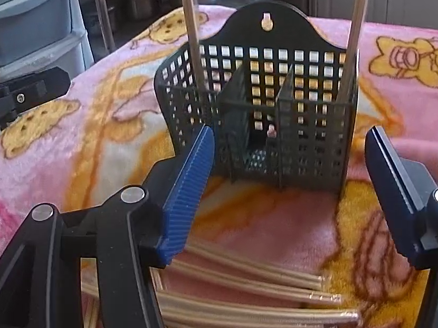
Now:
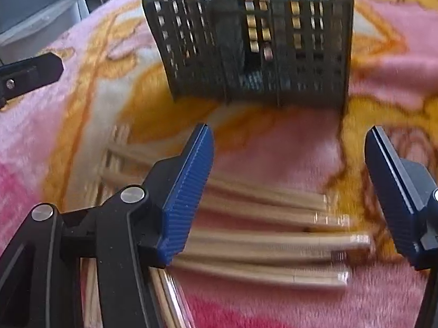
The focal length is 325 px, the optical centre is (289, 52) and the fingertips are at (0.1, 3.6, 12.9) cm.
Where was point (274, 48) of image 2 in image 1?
[278, 129]
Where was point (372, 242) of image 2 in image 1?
[360, 317]
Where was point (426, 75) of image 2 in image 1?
[420, 158]
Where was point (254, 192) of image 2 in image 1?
[255, 268]
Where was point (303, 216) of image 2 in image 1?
[300, 293]
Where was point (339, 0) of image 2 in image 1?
[342, 94]
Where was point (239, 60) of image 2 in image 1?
[244, 139]
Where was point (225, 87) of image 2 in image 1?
[230, 167]
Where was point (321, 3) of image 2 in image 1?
[324, 94]
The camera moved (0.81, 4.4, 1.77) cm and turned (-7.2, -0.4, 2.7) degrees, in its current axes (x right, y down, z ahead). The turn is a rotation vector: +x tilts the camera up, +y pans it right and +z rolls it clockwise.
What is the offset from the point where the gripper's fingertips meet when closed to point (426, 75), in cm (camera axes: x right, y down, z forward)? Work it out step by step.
In image 1: (420, 158)
Lens distortion: too large to triangulate
Depth ≈ 29.9 cm
Right of the camera ≈ 13.5 cm
Down from the camera ≈ 2.2 cm
Offset = (right, down, depth) - fingertips = (13.5, 2.2, 29.9) - (0.1, 3.6, 12.9) = (13.4, -1.4, 17.0) cm
Between the fingers? no
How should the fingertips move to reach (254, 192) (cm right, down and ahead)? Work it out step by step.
In image 1: (255, 268)
Lens distortion: too large to triangulate
Depth ≈ 21.6 cm
Right of the camera ≈ -2.5 cm
Down from the camera ≈ 10.0 cm
Offset = (right, down, depth) - fingertips = (-2.5, 10.0, 21.6) - (0.1, 3.6, 12.9) = (-2.6, 6.4, 8.7) cm
Between the fingers? no
